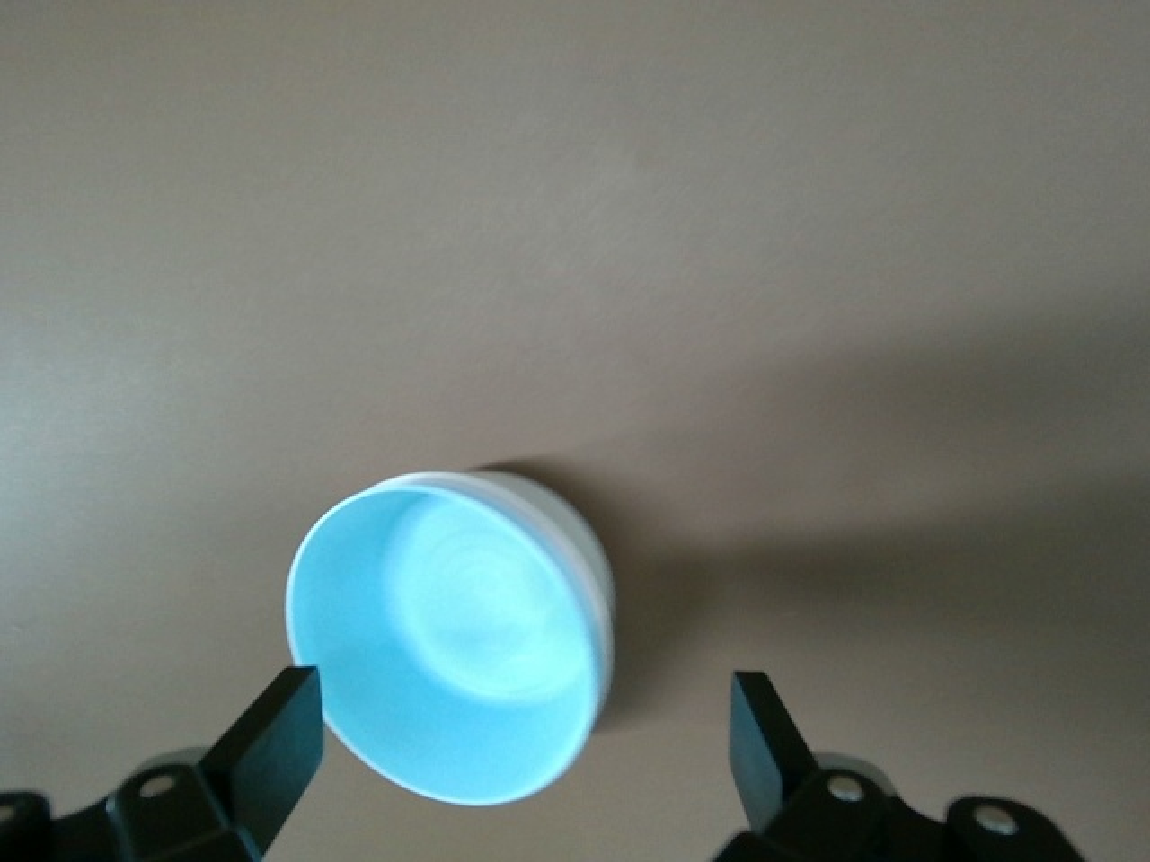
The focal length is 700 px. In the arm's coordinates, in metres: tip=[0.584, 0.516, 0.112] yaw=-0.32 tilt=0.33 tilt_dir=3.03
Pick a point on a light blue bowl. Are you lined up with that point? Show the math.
Light blue bowl: pixel (450, 593)
Where the gripper would land: (642, 535)
Offset right in the picture ≈ -0.077 m
Offset up in the picture ≈ -0.026 m
Picture right, in the arm's axes = (cos(yaw), sin(yaw)) = (cos(-0.32), sin(-0.32)) = (0.949, -0.315)
Picture up, in the arm's axes = (-sin(yaw), cos(yaw)) = (0.315, 0.949)
Move = offset right × picture right + offset up × picture up = -0.077 × (0.949, -0.315) + (-0.026) × (0.315, 0.949) = (-0.081, 0.000) m
Goal = tip + move = (0.584, 0.516) + (-0.081, 0.000) = (0.503, 0.516) m
Distance to move = √((-0.081)² + 0.000²) = 0.081 m
Lined up (within 0.02 m)? 0.081 ≥ 0.02, so no
